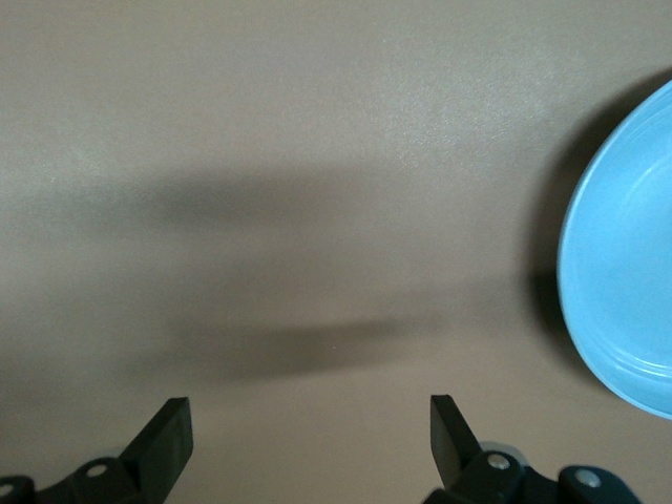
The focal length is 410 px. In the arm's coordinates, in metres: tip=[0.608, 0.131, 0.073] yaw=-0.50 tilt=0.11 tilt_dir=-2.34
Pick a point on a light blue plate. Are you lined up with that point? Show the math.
Light blue plate: at (614, 257)
Where the gripper would land: (322, 327)
Offset right in the image ≈ 0.162 m
Offset up in the image ≈ 0.042 m
Image right, in the arm's axes = (cos(yaw), sin(yaw)) = (cos(-0.50), sin(-0.50)) = (0.878, -0.479)
Image up, in the arm's axes = (-sin(yaw), cos(yaw)) = (0.479, 0.878)
Move = offset right × image right + offset up × image up = 0.162 × (0.878, -0.479) + 0.042 × (0.479, 0.878) = (0.162, -0.041) m
Target = tip + move = (0.608, 0.131) + (0.162, -0.041) = (0.770, 0.090) m
Distance to move = √(0.162² + (-0.041)²) = 0.167 m
Lined up (within 0.02 m)? 0.167 ≥ 0.02, so no
